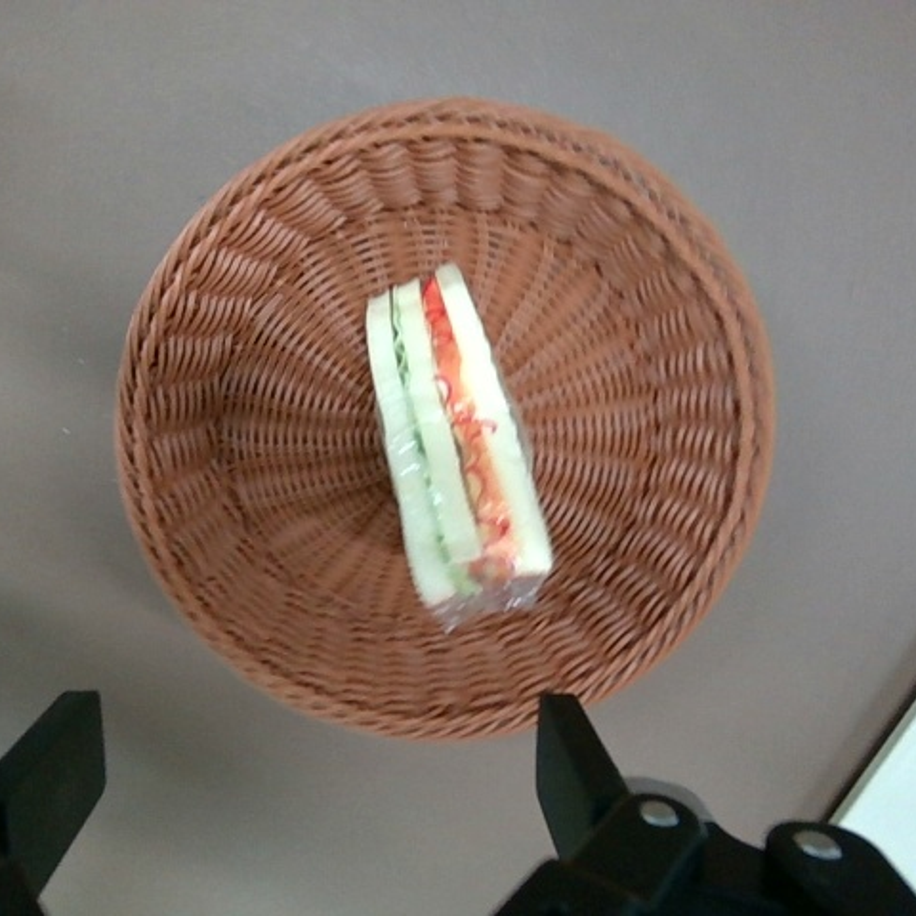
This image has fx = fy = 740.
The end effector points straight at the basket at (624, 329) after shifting 0.129m right and 0.086m up.
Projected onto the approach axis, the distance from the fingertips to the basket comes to 0.205m.
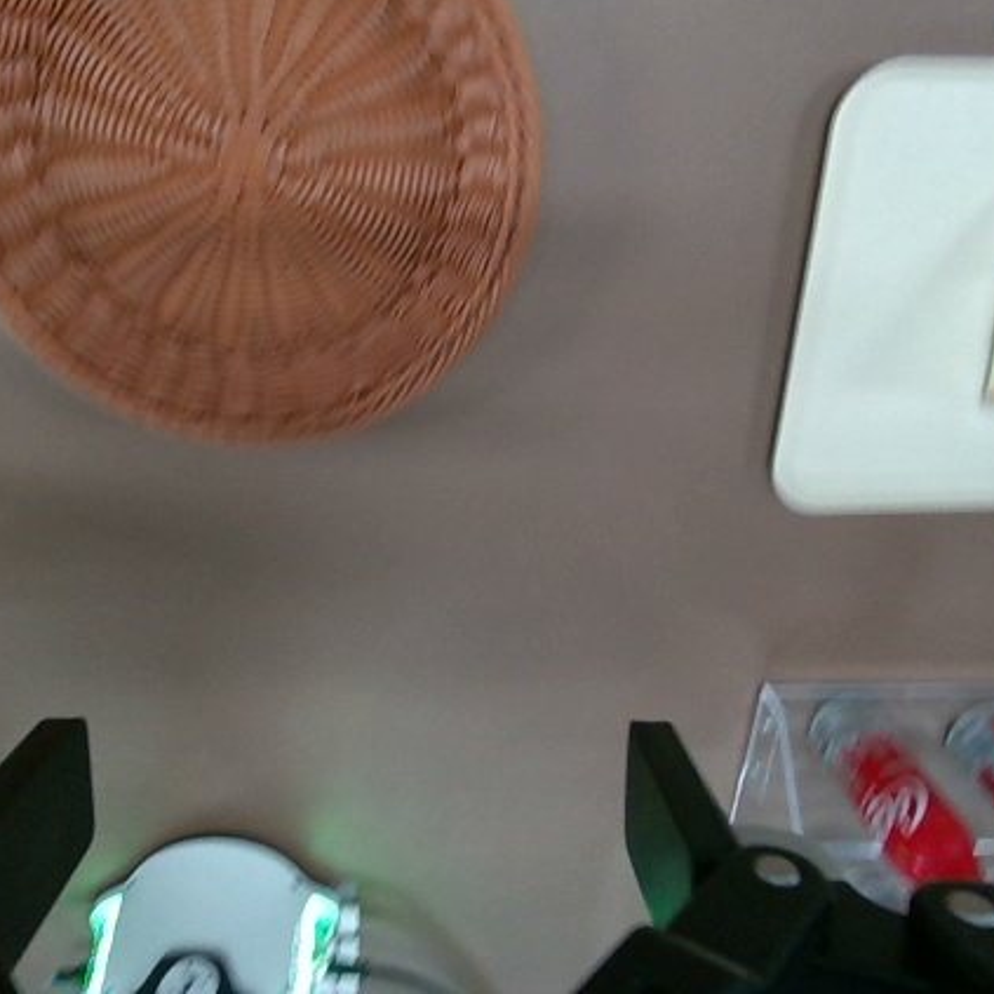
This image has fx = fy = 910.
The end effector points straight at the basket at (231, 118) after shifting 0.090m left and 0.165m up.
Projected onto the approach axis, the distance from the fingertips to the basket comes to 0.333m.
